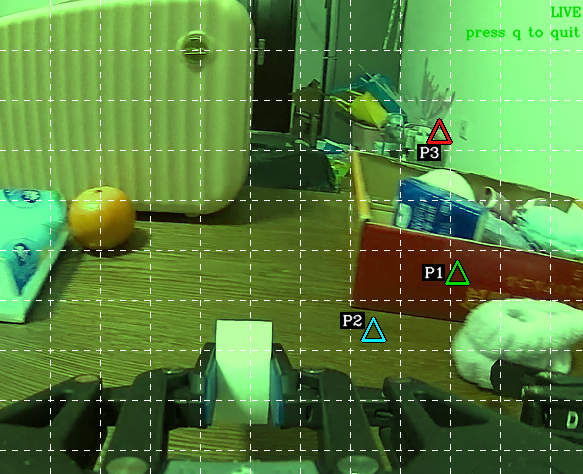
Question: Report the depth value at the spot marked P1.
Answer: 27.4 cm

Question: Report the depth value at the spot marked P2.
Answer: 27.8 cm

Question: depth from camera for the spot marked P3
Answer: 193.6 cm

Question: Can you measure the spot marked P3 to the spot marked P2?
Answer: 191.4 cm

